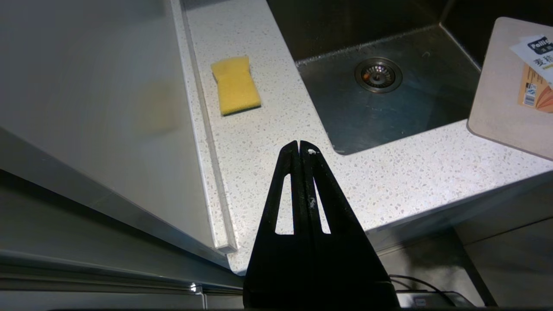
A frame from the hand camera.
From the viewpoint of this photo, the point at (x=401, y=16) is 70.0 cm away.
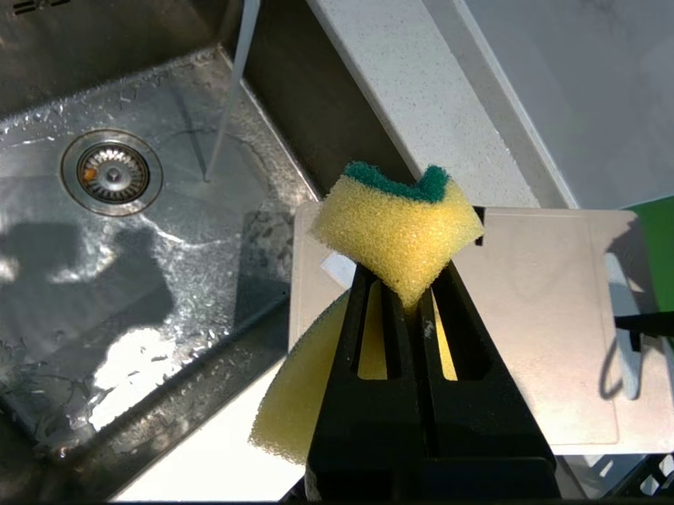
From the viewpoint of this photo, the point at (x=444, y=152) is 57.3 cm away.
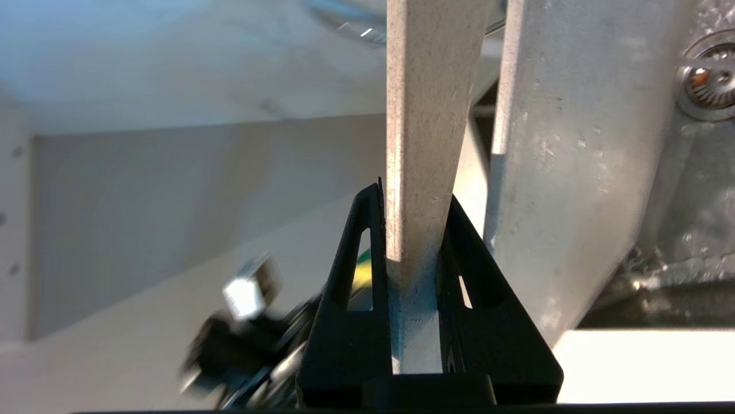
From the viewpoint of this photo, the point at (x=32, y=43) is 47.6 cm away.
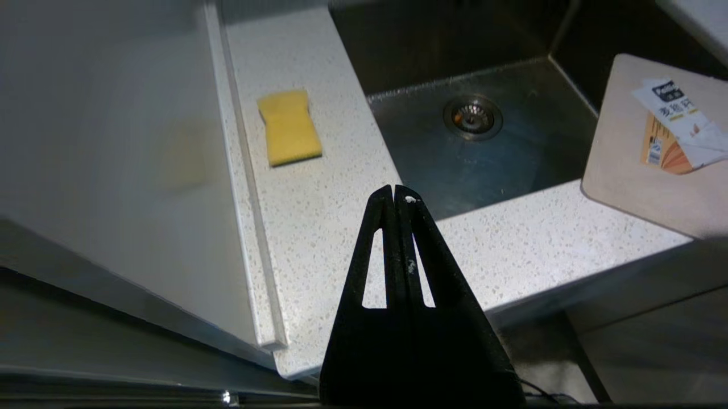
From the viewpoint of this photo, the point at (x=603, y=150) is 41.3 cm away.
